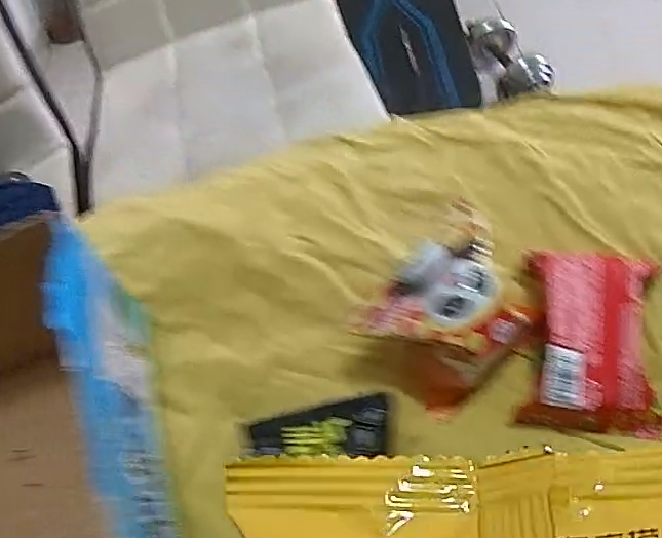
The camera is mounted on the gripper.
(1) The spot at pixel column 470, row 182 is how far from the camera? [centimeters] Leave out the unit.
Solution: 37.5
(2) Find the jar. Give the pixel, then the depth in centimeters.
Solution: jar not visible
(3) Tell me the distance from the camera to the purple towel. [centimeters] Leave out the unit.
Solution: purple towel not visible
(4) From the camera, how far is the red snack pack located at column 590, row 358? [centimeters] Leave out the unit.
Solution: 29.0
